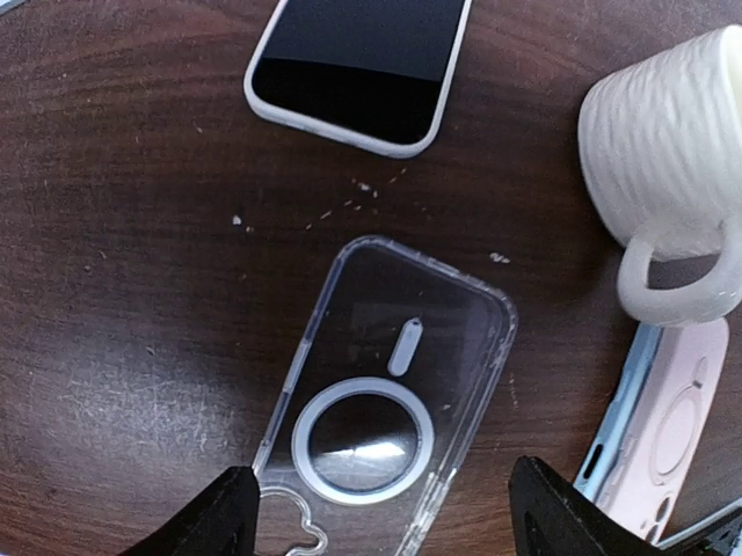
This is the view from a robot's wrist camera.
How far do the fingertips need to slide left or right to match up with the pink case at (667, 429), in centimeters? 14.6 centimeters right
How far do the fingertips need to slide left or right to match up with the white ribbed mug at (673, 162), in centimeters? 10.8 centimeters right
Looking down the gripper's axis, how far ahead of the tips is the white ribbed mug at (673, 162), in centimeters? 5.8 centimeters
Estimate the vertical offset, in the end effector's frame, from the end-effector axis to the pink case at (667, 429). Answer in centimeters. 4.5 centimeters down
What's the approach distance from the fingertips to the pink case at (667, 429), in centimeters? 4.5 centimeters
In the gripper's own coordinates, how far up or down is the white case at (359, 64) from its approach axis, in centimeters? 10.6 centimeters up
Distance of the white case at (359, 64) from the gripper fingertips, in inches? 5.6 inches
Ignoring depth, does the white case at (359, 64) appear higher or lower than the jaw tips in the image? higher
